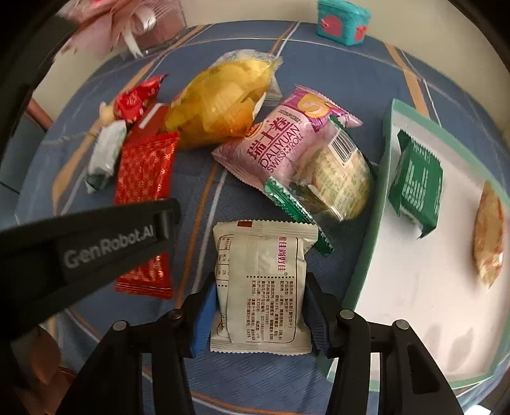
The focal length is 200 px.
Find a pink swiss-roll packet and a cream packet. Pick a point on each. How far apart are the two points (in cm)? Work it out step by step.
Pink swiss-roll packet: pixel (280, 143), depth ≈ 11.2 cm
Cream packet: pixel (261, 267), depth ≈ 10.5 cm
Gap across the image ≈ 7.4 cm
Depth gap = 11.2 - 10.5 = 0.7 cm
Distance = √(gap across the image² + depth gap²) = √(7.4² + 0.7²) = 7.4 cm
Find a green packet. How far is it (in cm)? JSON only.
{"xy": [282, 198], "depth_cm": 10.3}
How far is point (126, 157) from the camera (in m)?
0.126
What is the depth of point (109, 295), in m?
0.128
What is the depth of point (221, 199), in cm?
14.3
